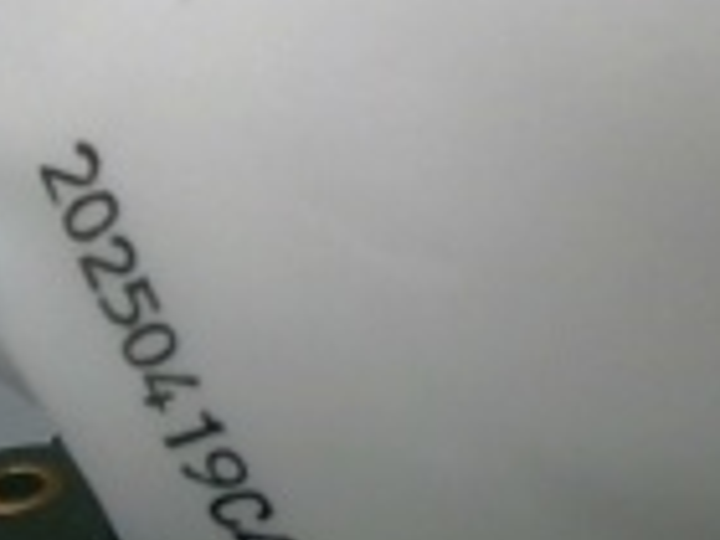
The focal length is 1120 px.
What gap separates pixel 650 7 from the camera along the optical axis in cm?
5.1

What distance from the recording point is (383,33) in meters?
0.06

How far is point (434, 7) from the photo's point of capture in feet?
0.18

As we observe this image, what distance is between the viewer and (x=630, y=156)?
53mm

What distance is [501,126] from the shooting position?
0.183ft
